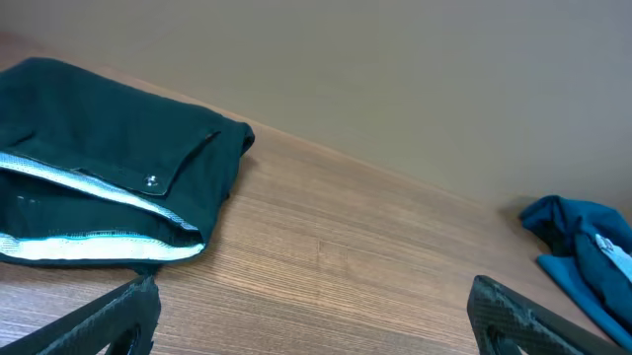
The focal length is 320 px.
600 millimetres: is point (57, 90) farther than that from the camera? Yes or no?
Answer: no
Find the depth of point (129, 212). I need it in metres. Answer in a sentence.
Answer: The distance between the lens and point (129, 212) is 0.269 metres.
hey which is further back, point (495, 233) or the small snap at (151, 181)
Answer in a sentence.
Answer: Seen from the camera, of point (495, 233) and the small snap at (151, 181) the further one is point (495, 233).
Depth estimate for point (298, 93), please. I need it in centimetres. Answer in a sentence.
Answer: Measured from the camera, point (298, 93) is 58.1 centimetres away.
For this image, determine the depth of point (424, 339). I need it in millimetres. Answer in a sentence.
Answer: In this image, the depth of point (424, 339) is roughly 325 millimetres.
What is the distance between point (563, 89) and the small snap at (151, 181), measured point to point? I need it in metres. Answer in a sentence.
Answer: The vector from point (563, 89) to the small snap at (151, 181) has a length of 0.672 metres.
